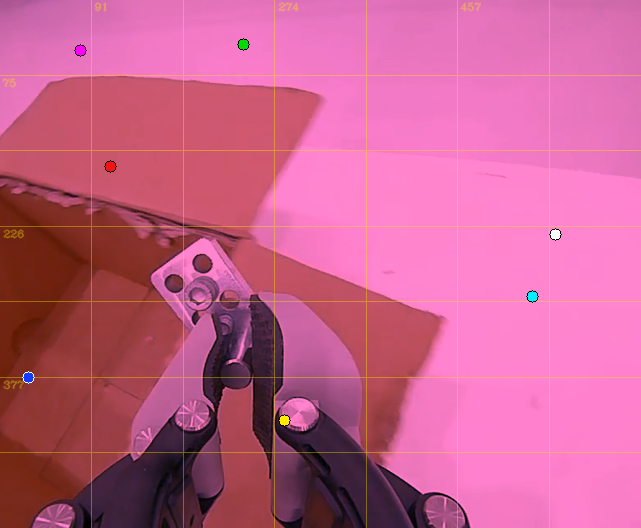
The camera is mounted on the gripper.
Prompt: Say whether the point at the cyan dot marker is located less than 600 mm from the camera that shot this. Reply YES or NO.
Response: YES.

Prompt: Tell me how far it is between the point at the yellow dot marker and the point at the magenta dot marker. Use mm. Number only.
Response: 2882

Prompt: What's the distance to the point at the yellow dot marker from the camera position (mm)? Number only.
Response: 80

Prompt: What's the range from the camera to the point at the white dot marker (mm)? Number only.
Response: 375

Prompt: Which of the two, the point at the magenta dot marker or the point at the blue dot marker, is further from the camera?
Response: point at the magenta dot marker

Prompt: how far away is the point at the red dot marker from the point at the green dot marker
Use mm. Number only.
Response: 1905

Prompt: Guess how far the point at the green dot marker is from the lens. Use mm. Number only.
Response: 1927

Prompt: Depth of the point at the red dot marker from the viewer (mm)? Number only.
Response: 290

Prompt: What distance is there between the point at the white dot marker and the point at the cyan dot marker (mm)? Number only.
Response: 67

